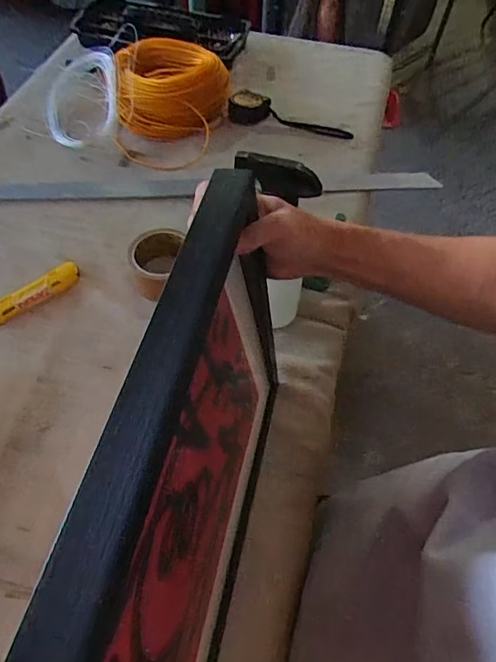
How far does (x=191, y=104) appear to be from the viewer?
0.838 metres

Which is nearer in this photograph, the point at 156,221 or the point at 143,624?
the point at 143,624

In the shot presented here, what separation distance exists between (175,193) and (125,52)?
1.061 feet

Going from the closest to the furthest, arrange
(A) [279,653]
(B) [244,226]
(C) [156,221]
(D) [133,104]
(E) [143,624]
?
(E) [143,624]
(B) [244,226]
(A) [279,653]
(C) [156,221]
(D) [133,104]

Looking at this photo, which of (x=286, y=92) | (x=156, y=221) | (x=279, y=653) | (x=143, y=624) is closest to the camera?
(x=143, y=624)

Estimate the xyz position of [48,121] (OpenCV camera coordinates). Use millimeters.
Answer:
(-372, -390, 878)

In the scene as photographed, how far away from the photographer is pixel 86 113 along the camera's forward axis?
87.0 centimetres

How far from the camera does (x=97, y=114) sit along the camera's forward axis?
860 millimetres

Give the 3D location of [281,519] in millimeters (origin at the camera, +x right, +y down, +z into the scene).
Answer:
(36, 203, 507)

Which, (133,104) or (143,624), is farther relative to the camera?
(133,104)

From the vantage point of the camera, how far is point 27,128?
33.75 inches

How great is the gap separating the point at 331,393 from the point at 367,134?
1.862 feet

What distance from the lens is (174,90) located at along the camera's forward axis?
82.9 cm

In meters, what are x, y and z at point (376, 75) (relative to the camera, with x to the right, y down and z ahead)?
(0.287, -0.570, 1.049)

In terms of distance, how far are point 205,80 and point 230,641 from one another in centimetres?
84.3

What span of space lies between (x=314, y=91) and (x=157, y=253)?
562 millimetres

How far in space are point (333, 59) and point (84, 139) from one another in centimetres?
58.6

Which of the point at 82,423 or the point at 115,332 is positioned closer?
the point at 82,423

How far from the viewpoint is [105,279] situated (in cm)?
67.9

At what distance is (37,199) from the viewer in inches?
30.21

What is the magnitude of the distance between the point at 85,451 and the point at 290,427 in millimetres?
238

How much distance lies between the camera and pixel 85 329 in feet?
2.049

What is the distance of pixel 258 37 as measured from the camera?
1.057 meters
